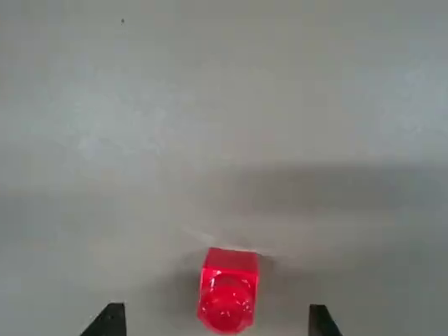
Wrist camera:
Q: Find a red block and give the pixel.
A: (229, 289)
